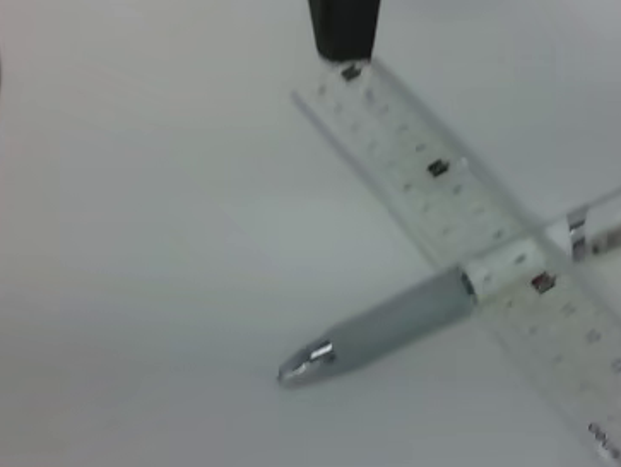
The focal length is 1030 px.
Operator: How far away from the viewer does point column 445, row 110 sit, in cm?
Robot: About 30.9 cm.
Operator: From the viewpoint of this shot, is point column 55, row 346 under 60 cm away?
Robot: Yep.
Operator: depth of point column 248, row 430
(Unit: cm)
Robot: About 26.7 cm.
